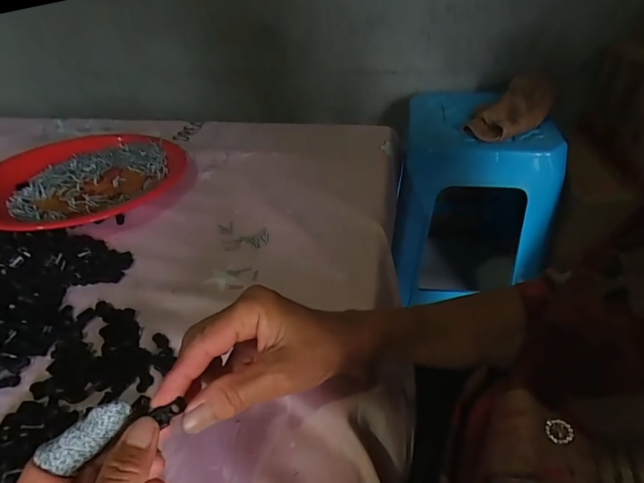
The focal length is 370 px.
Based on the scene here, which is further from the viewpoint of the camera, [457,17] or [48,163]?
[457,17]

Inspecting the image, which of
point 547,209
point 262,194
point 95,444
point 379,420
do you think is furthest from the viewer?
point 547,209

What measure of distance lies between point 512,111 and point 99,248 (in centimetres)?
69.9

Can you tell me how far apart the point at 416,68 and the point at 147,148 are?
0.569 metres

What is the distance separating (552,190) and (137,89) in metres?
0.978

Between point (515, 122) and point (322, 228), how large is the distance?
1.482 feet

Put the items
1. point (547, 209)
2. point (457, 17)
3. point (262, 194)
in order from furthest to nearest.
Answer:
1. point (457, 17)
2. point (547, 209)
3. point (262, 194)

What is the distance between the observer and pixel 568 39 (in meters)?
0.708

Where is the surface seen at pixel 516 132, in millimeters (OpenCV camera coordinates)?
(349, -194, 623)

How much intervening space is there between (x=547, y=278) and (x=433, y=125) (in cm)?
51.7

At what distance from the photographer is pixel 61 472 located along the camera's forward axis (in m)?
0.218

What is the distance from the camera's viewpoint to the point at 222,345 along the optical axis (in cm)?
24.0

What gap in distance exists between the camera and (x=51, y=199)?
0.527 meters

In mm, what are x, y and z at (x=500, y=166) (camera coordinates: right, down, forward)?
(317, -132, 622)

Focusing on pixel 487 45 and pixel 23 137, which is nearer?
pixel 23 137

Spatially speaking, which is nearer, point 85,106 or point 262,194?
point 262,194

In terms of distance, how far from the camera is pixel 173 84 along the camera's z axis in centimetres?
93.0

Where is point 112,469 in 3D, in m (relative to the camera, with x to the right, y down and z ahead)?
(-0.106, 0.117, 0.201)

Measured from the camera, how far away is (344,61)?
0.778 metres

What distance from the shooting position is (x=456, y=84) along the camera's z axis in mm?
843

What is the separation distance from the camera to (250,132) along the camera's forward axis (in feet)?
2.325

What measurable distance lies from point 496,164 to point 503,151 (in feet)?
0.079

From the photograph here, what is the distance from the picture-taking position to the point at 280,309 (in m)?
0.252
